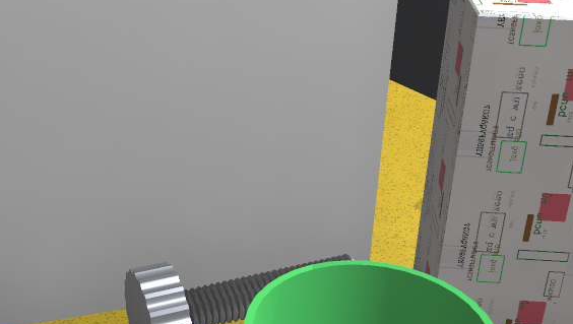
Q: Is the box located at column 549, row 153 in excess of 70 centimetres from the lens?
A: nope
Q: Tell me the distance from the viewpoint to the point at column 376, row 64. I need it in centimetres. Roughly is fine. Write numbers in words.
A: forty-two centimetres
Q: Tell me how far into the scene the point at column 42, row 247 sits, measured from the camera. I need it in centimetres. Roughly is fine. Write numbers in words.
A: forty centimetres
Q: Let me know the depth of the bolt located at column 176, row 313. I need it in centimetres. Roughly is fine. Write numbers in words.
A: thirty-six centimetres
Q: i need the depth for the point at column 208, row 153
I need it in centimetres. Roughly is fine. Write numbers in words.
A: forty-one centimetres
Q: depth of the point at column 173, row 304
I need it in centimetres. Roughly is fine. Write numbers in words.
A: thirty-six centimetres
